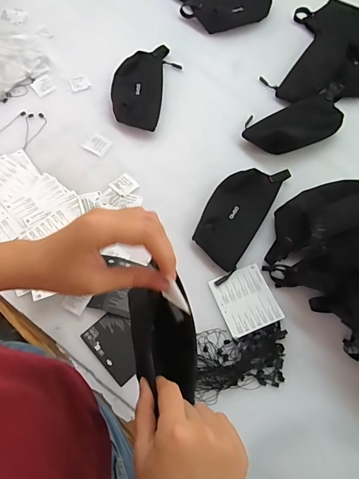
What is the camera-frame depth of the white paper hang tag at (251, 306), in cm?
56.3
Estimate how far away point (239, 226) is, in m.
0.591
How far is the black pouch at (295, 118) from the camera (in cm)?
68.2
